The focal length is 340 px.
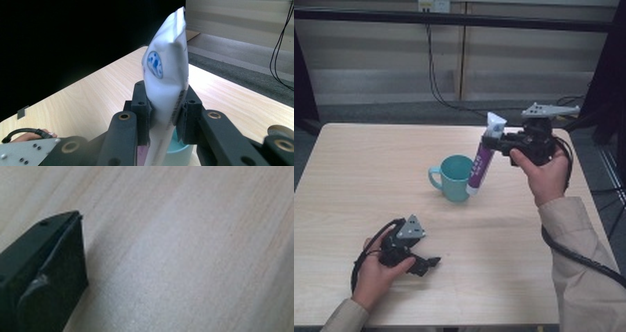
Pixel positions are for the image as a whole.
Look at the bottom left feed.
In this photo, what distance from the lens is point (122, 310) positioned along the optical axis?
4.12 inches

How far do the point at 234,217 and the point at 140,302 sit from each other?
41 mm

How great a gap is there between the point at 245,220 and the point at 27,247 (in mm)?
69

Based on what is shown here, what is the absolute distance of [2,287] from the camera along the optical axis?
0.201 feet

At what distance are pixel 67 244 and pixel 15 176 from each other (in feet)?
0.19

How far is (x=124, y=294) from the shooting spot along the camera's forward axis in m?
0.11

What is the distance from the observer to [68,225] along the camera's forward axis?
0.09 m

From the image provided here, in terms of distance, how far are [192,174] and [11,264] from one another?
0.07 meters

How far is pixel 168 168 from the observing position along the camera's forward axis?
12.2cm

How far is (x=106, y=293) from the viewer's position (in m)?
0.11

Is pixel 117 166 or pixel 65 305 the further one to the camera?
pixel 117 166

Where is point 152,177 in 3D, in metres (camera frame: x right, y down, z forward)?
(0.002, -0.025, 0.121)

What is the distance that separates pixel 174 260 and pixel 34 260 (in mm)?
49

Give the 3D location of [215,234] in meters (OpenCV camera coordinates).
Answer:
(0.023, -0.005, 0.111)

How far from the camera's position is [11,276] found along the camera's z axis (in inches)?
2.53

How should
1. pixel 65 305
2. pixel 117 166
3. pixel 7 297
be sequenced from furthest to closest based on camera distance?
pixel 117 166 > pixel 65 305 > pixel 7 297

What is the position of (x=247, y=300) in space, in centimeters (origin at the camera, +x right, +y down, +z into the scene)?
(3.0, 1.5, 10.2)

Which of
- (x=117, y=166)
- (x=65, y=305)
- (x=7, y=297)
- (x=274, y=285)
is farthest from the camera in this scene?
(x=117, y=166)

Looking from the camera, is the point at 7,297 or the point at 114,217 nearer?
the point at 7,297

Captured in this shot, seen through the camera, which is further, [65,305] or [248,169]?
[248,169]

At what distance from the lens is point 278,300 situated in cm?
10.1

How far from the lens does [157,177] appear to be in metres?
0.12
